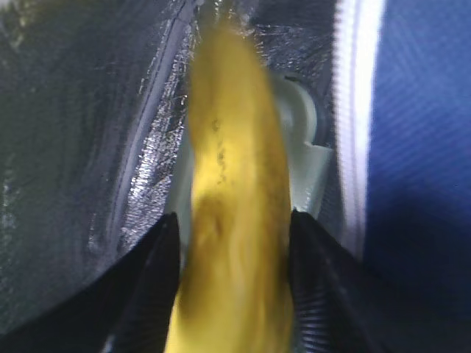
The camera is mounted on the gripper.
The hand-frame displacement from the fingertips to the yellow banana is 0 centimetres to the left, 0 centimetres down and 3 centimetres back.
